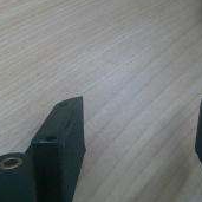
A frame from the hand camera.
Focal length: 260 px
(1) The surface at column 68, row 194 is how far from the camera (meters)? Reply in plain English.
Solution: The distance between the lens and the surface at column 68, row 194 is 0.078 meters.
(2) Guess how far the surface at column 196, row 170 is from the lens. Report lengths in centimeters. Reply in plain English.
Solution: The surface at column 196, row 170 has a depth from the camera of 11.2 centimeters.
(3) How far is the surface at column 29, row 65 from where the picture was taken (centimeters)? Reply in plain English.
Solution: The distance between the lens and the surface at column 29, row 65 is 13.5 centimeters.
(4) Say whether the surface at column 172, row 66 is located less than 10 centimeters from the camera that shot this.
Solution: No
